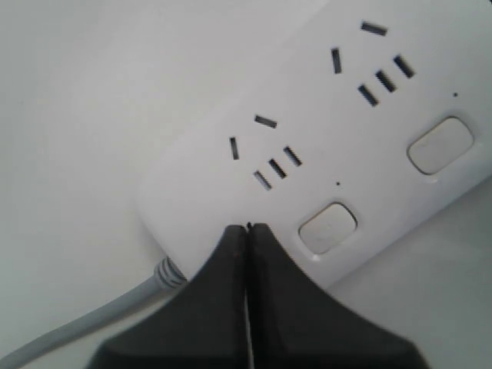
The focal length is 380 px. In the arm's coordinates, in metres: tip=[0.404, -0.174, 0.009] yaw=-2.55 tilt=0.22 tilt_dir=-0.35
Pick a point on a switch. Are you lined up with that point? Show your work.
Switch: at (334, 224)
Where the gripper would land: (258, 236)
Offset right in the picture ≈ 0.025 m
Offset up in the picture ≈ 0.014 m
Picture right, in the arm's axes = (cos(yaw), sin(yaw)) = (cos(-2.55), sin(-2.55)) = (-0.830, -0.558)
Picture up, in the arm's axes = (-sin(yaw), cos(yaw)) = (0.558, -0.830)
Move = offset right · picture right + offset up · picture up = 0.025 · (-0.830, -0.558) + 0.014 · (0.558, -0.830) = (-0.013, -0.026) m
Goal = tip + move = (0.404, -0.174) + (-0.013, -0.026) = (0.391, -0.200) m
Length of the move = √((-0.013)² + (-0.026)²) = 0.029 m
Lined up (within 0.02 m)? 0.029 ≥ 0.02, so no
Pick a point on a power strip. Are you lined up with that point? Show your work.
Power strip: at (364, 134)
Where the gripper would land: (258, 236)
Offset right in the picture ≈ 0.033 m
Offset up in the picture ≈ 0.043 m
Picture right, in the arm's axes = (cos(yaw), sin(yaw)) = (cos(-2.55), sin(-2.55)) = (-0.830, -0.558)
Picture up, in the arm's axes = (-sin(yaw), cos(yaw)) = (0.558, -0.830)
Move = offset right · picture right + offset up · picture up = 0.033 · (-0.830, -0.558) + 0.043 · (0.558, -0.830) = (-0.003, -0.054) m
Goal = tip + move = (0.404, -0.174) + (-0.003, -0.054) = (0.401, -0.228) m
Length of the move = √((-0.003)² + (-0.054)²) = 0.054 m
Lined up (within 0.02 m)? 0.054 ≥ 0.02, so no
